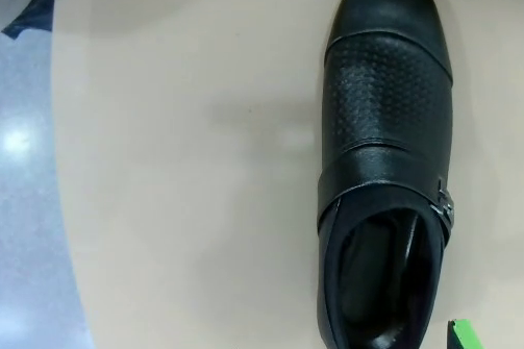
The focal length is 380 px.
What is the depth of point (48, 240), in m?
1.243
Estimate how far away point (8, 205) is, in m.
1.195
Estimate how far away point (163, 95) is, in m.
0.250
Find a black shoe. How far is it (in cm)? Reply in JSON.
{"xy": [403, 114], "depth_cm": 19.7}
